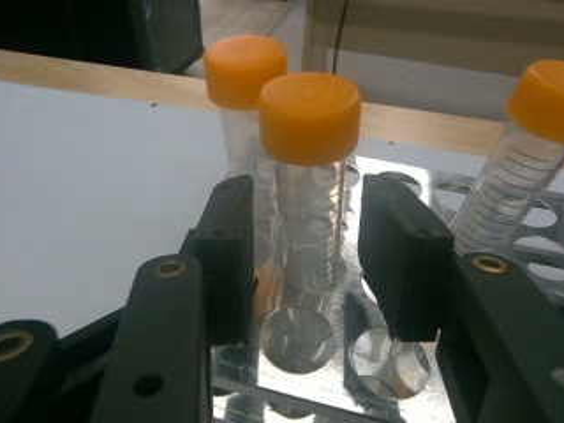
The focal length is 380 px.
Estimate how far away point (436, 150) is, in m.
0.297
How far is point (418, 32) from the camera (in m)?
1.277
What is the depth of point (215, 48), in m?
0.096
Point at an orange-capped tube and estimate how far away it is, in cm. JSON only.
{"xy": [309, 101], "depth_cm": 7.4}
